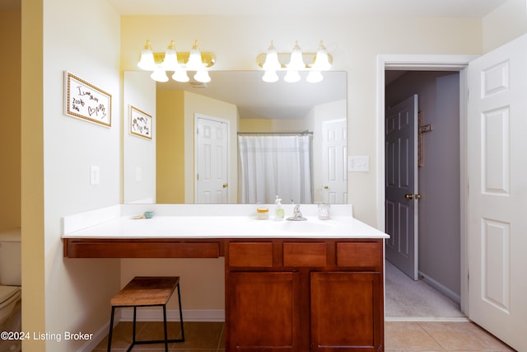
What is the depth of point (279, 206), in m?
1.905
